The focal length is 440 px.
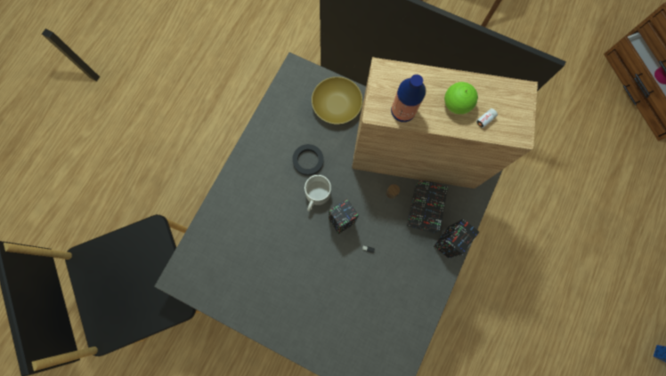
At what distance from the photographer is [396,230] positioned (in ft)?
5.161

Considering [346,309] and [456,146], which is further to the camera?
[346,309]

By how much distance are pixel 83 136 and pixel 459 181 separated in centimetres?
193.8

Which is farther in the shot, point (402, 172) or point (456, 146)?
point (402, 172)

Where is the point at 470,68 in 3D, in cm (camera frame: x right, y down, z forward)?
(54.9, -48.0, 178.1)

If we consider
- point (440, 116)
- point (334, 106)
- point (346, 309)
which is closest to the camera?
point (440, 116)

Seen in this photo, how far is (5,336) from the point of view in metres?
2.083

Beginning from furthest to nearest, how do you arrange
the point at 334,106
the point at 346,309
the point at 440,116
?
the point at 334,106, the point at 346,309, the point at 440,116

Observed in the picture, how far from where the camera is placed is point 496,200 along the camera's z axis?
2.278 metres

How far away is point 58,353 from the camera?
1435mm

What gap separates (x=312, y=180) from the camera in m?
1.569

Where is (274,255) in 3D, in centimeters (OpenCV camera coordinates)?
(-20.3, 23.6, 154.5)

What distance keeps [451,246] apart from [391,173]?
1.140ft

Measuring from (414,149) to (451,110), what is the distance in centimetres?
19.7

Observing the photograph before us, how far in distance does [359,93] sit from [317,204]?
17.43 inches

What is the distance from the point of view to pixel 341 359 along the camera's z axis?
147.3 cm

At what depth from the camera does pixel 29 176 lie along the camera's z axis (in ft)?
7.416

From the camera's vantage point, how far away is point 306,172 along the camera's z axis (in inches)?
62.58

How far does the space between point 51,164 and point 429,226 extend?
6.469 feet

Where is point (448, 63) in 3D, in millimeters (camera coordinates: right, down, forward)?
(472, -510, 1821)

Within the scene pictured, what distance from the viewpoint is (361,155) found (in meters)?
1.448

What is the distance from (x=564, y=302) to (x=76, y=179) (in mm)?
2514
